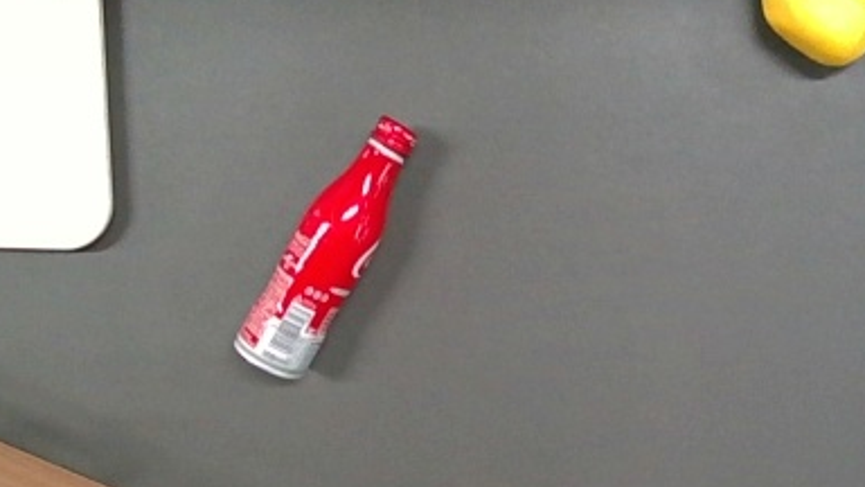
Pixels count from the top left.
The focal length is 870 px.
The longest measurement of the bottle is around 18.7 cm.
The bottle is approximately 5.1 cm in width.
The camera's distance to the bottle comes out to 57.0 cm.
